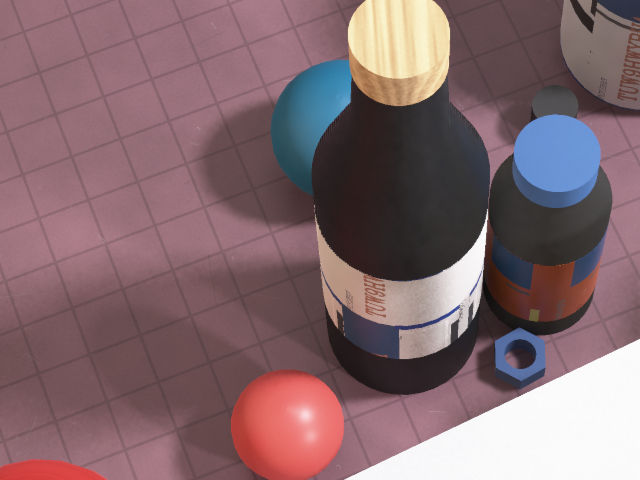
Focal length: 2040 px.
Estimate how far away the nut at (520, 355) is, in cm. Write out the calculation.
Real span ≈ 2.3 cm
Edge pixels: (520, 328), (520, 388)
Span in the image = 388 - 328 = 60 px
Depth = focal length * real span / span in the image = 2040 * 2.3 / 60 = 78.2 cm
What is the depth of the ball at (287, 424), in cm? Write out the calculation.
Real span ≈ 4.2 cm
Edge pixels: (231, 424), (343, 424)
Span in the image = 343 - 231 = 112 px
Depth = focal length * real span / span in the image = 2040 * 4.2 / 112 = 76.5 cm
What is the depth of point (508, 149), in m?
0.839
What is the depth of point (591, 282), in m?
0.779
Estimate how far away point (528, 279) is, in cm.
75.7
